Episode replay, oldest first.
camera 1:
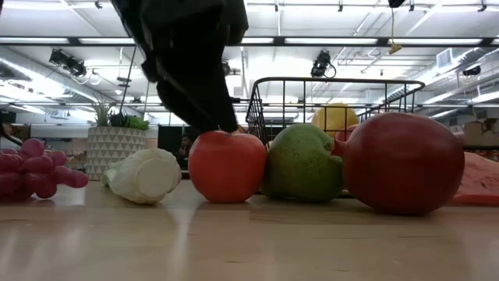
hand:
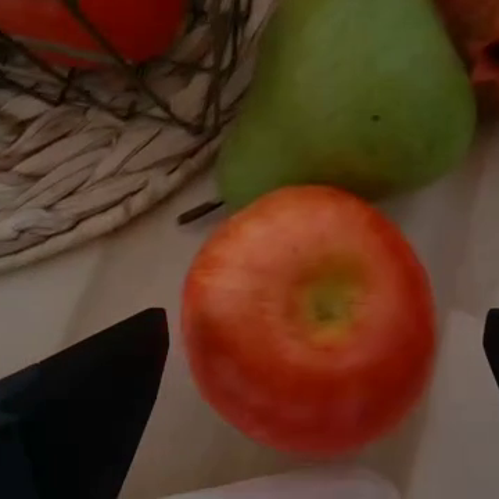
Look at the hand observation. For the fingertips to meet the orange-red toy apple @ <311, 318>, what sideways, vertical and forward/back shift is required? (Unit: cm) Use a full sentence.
The TCP reaches the orange-red toy apple @ <311, 318> after a tool-frame translation of 0.6cm left, 0.3cm up and 0.1cm forward.
